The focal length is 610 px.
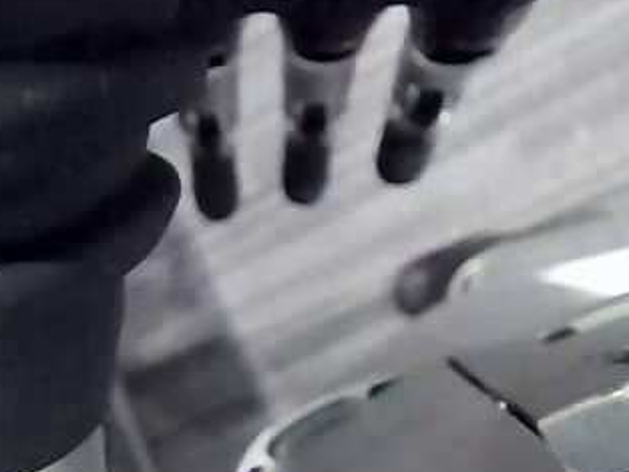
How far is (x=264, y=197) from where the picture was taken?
602 millimetres

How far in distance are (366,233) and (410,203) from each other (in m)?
0.048

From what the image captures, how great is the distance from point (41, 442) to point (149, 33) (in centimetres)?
5.1

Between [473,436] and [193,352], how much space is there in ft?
1.734

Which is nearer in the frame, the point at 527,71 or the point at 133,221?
the point at 133,221

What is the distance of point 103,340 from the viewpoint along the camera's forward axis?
0.072 metres

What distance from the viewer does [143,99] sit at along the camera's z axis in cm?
6.1

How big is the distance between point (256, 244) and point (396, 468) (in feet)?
1.609

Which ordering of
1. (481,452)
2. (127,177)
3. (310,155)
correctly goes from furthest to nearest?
(310,155), (481,452), (127,177)

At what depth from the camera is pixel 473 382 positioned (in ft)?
0.477

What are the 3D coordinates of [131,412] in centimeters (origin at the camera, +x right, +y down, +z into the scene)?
(-19.9, 19.3, 63.7)

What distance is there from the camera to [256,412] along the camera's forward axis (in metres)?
0.599

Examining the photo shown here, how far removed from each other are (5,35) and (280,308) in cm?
55.3

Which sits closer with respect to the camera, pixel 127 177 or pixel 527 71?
pixel 127 177

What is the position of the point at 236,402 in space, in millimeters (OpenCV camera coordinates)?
(-80, 170, 605)

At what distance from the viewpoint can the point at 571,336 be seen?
0.517ft

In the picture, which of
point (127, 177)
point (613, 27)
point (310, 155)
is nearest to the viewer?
point (127, 177)

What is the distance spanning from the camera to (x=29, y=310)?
6.0 cm

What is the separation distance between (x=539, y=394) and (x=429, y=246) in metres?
0.427

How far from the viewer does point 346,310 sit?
0.577 meters

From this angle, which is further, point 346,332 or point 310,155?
point 346,332

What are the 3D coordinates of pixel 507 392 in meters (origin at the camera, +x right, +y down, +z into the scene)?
(0.044, 0.036, 0.143)

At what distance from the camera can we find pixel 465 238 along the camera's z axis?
55.9 cm
